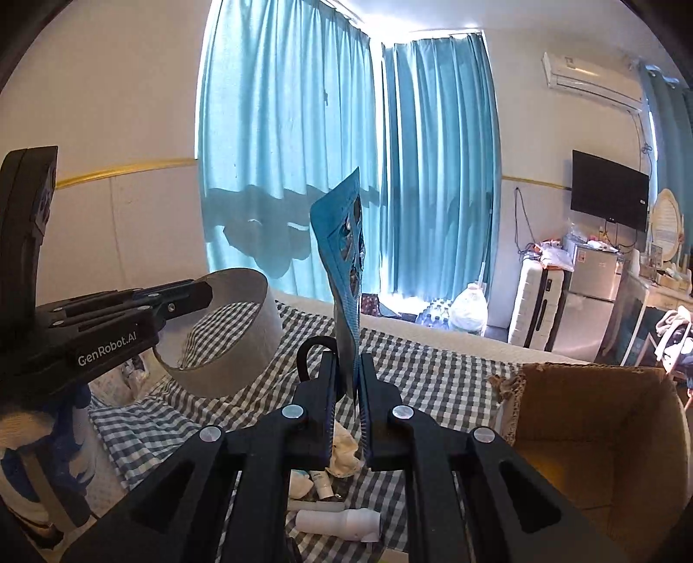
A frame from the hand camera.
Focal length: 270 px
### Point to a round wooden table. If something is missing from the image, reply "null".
null

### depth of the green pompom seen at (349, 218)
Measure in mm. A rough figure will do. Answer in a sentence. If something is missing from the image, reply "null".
null

